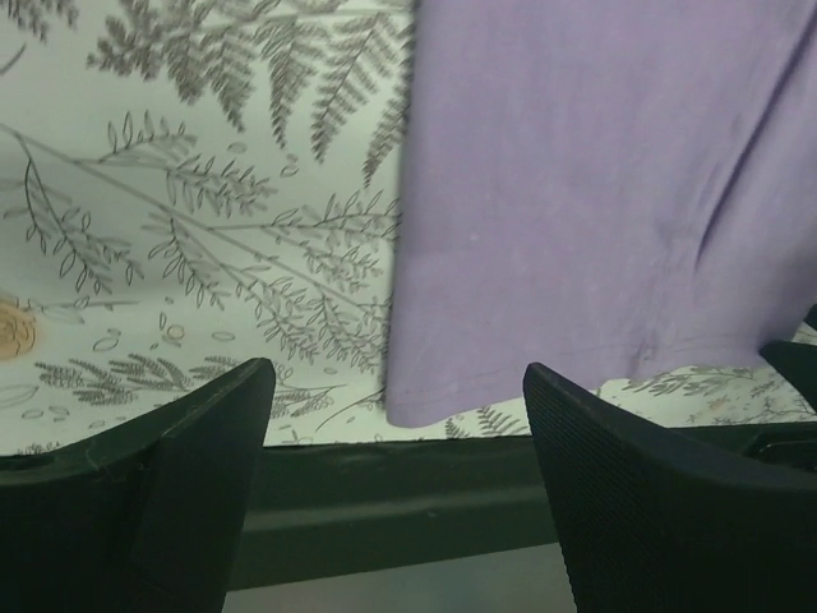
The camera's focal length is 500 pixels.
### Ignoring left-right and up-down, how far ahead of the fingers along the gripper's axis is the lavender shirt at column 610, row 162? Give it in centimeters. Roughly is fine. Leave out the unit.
8

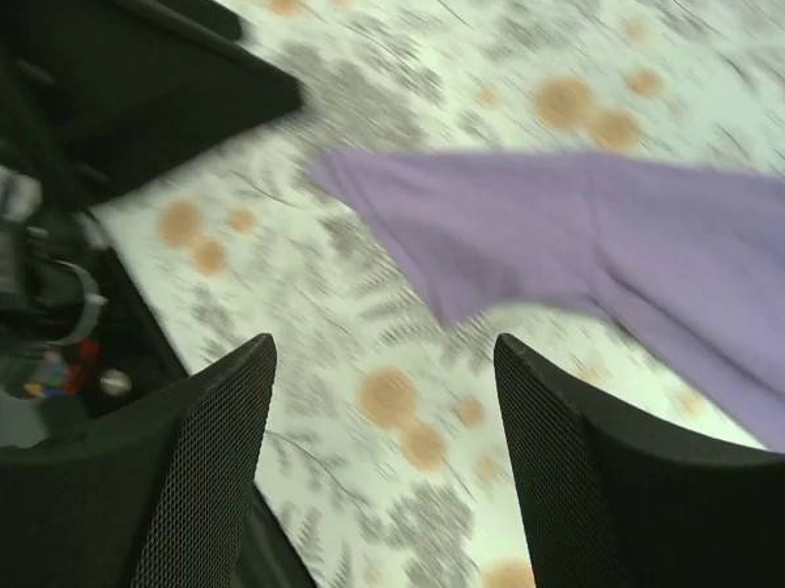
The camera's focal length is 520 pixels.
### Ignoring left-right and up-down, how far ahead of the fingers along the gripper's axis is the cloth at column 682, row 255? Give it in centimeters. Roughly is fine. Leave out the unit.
14

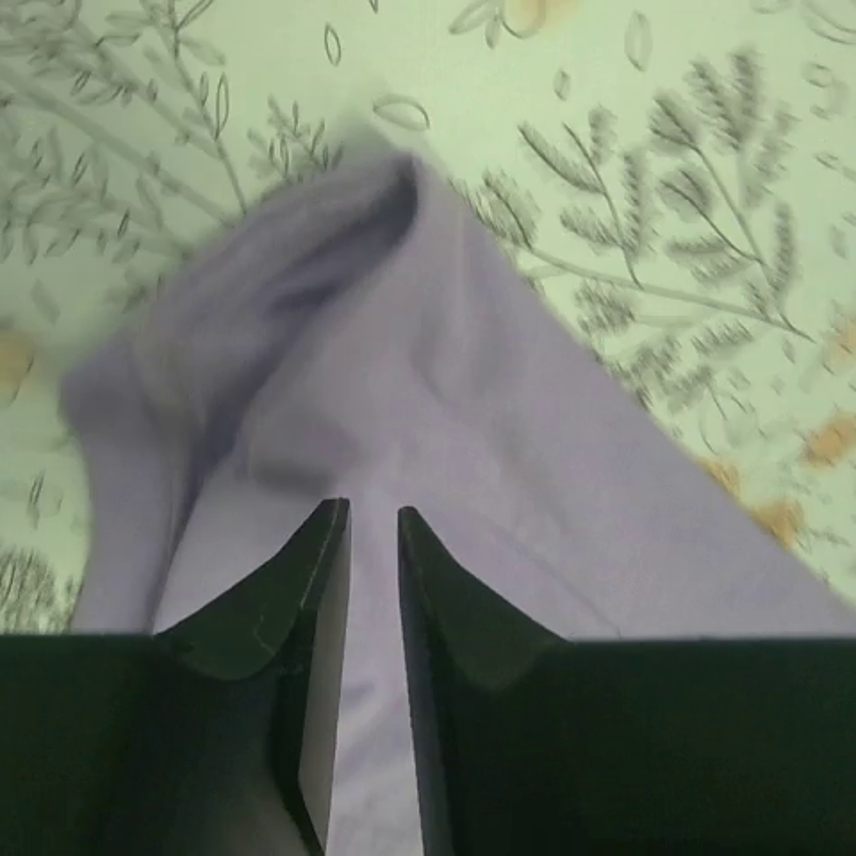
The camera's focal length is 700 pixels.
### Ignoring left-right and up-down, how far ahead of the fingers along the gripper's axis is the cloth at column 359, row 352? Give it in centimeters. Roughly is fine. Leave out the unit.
3

